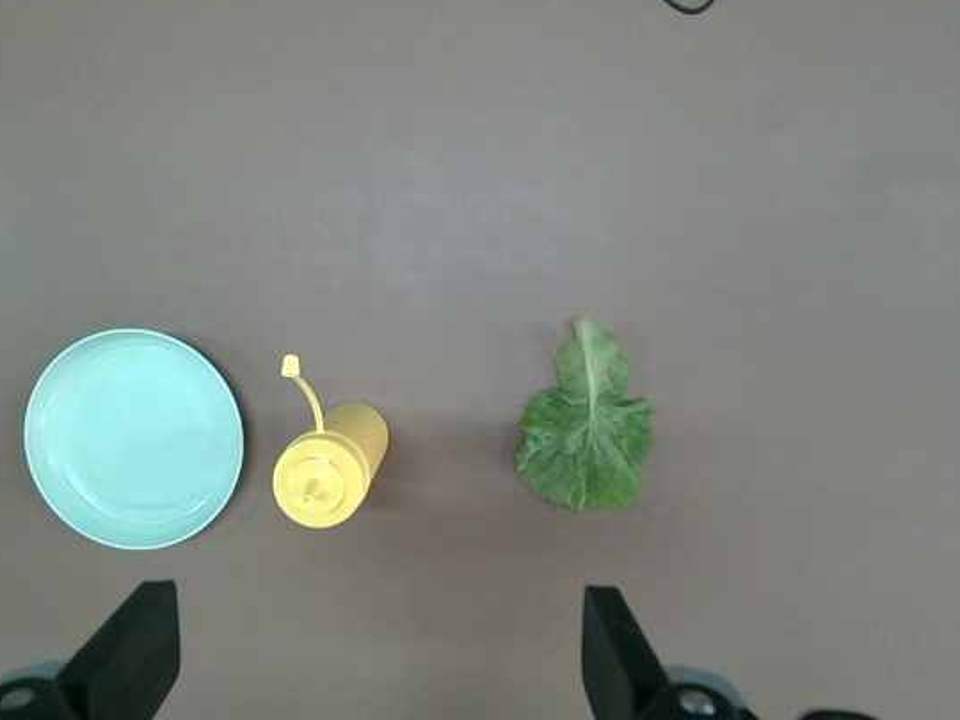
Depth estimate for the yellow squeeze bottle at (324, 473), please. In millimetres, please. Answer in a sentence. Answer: Its depth is about 448 mm.
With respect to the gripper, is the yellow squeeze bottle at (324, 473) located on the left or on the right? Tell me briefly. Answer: Looks like left.
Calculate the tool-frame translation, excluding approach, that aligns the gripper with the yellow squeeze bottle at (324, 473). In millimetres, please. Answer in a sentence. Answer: You'd move 57 mm to the left and 51 mm down.
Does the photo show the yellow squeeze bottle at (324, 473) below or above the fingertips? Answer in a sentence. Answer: The yellow squeeze bottle at (324, 473) appears above the fingertips in the photo.
